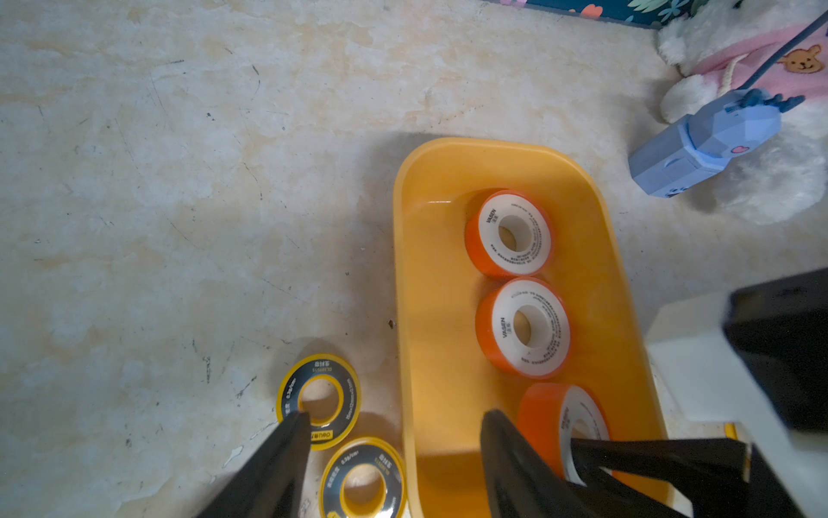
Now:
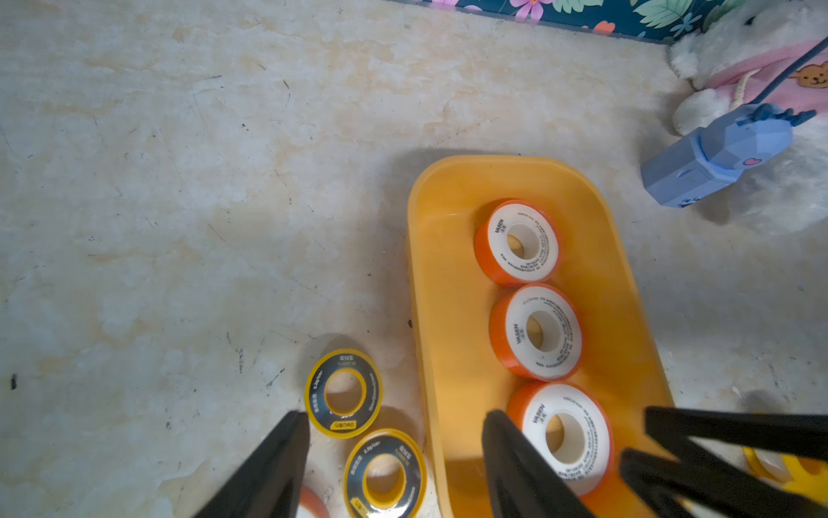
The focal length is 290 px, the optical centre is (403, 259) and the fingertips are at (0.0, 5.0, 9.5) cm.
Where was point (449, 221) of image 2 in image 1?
[437, 209]
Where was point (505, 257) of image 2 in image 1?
[495, 248]
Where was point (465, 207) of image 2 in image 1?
[455, 195]
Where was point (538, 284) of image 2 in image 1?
[528, 277]
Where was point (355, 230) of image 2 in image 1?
[332, 226]
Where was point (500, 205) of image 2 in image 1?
[492, 195]
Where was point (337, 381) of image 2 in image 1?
[313, 388]
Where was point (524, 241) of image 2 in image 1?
[515, 233]
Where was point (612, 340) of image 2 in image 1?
[599, 337]
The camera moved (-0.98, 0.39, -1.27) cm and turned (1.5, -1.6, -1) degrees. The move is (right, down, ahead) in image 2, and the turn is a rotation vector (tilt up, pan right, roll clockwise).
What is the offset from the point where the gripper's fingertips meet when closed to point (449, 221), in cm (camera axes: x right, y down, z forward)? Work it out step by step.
Match in image 1: (437, 209)
Lens distortion: small
Corrected for the turn = (437, 209) rotated by (-1.5, 1.6, 1) degrees = (446, 217)
Shift in y = 217 - 221 = -4 px, too small to triangulate
Depth ≈ 26.6 cm
Right of the camera ≈ 4.2 cm
Down from the camera ≈ -3.3 cm
Offset = (right, down, depth) - fingertips = (4.2, -3.3, 26.6) - (0.0, 5.0, 9.5) = (4.2, -8.3, 17.1) cm
Would closing now pinch that exact spot? no
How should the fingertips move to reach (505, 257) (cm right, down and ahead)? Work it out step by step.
Match in image 1: (495, 248)
Lens distortion: small
Corrected for the turn = (495, 248) rotated by (-1.5, 1.6, 1) degrees = (504, 257)
Shift in x = 504 - 505 = -1 px, too small to triangulate
Depth ≈ 23.6 cm
Right of the camera = (x - centre x) × depth / focal length = (505 - 403) × 23.6 / 290 = 8.3 cm
Down from the camera = (y - centre y) × depth / focal length = (257 - 259) × 23.6 / 290 = -0.2 cm
Offset = (right, down, depth) - fingertips = (8.3, -0.2, 23.6) - (0.0, 5.0, 9.5) = (8.3, -5.2, 14.1) cm
Would closing now pinch that exact spot? no
